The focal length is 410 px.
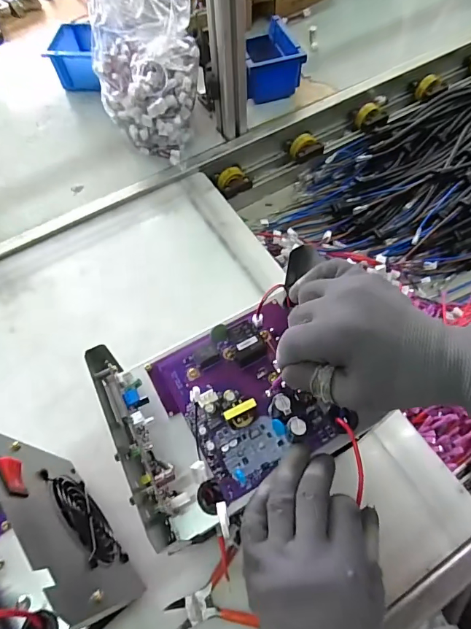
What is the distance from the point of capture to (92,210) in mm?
634

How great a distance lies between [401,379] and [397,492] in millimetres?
247

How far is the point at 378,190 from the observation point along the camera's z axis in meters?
0.701

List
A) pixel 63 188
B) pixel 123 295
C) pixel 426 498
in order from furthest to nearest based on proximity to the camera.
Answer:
pixel 63 188 → pixel 123 295 → pixel 426 498

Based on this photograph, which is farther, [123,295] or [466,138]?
[466,138]

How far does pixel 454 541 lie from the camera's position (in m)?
0.403

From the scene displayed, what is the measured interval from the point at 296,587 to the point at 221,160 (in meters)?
0.627

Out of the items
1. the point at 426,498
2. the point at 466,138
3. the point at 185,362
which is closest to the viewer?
the point at 185,362

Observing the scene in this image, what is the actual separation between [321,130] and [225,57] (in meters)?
0.264

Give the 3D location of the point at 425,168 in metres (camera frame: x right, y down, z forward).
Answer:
(0.325, -0.249, 0.701)

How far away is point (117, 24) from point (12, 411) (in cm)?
54.2

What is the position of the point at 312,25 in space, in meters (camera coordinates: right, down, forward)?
(0.155, -0.579, 0.824)

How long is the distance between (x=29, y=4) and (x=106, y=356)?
1187 millimetres

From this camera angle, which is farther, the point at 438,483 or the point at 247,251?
the point at 247,251

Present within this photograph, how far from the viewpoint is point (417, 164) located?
0.723 meters

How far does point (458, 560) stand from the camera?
391mm

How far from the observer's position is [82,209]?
24.92 inches

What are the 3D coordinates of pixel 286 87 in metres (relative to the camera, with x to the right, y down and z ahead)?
(0.089, -0.390, 0.707)

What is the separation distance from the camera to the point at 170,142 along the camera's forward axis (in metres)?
0.642

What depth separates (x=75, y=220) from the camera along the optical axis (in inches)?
24.71

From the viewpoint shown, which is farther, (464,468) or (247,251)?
(247,251)

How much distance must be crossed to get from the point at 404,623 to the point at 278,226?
0.538 meters

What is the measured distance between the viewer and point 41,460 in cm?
39.8
